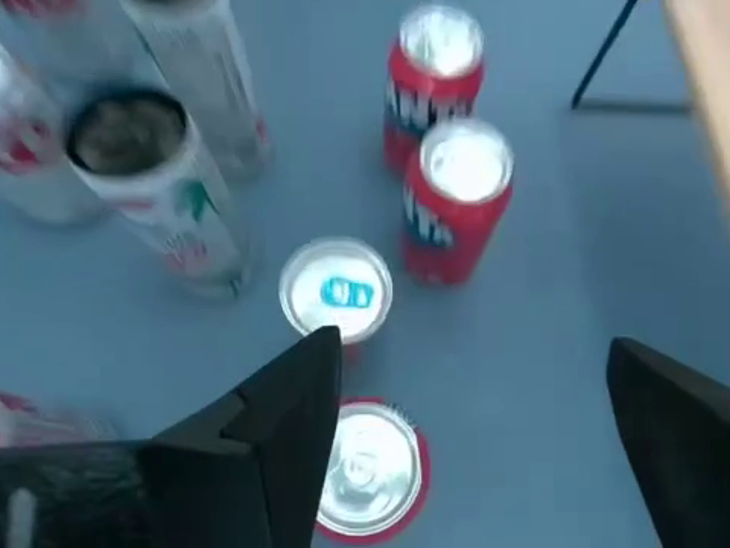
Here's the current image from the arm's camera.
If the white slim can at (186,28) is pushed straight away from the red can at (460,166), which way does the white slim can at (186,28) slide in the image, right or left?
left
Were this image turned on its side clockwise, would the silver-topped can at (136,149) be shown below or above the silver-and-red aluminium can at (437,50)?
above
To find the white slim can at (186,28) in a copy of this photo rotated 180 degrees, should you look on the left or right?
right
